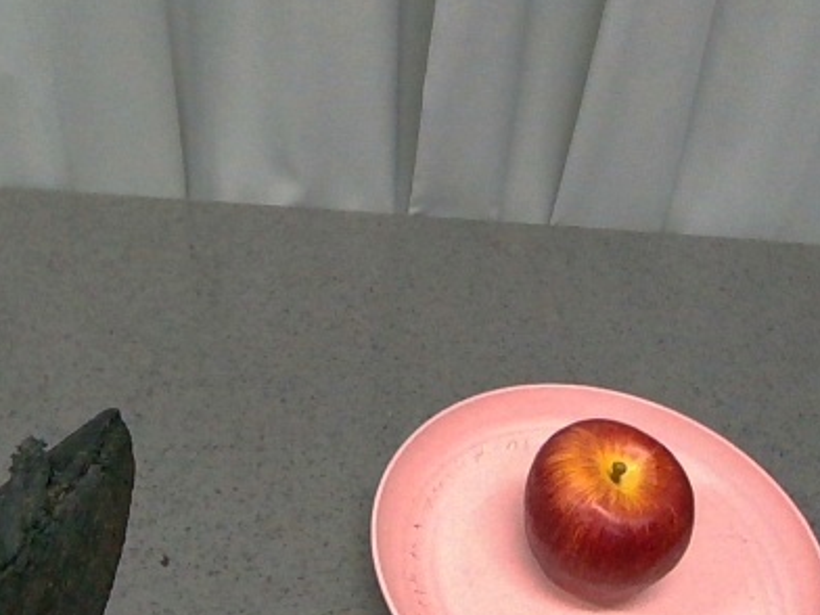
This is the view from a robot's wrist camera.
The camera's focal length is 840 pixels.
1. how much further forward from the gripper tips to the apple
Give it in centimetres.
The apple: 20.1 cm.
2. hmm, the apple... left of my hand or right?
That's right.
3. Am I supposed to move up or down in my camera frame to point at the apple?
Down, toward the apple.
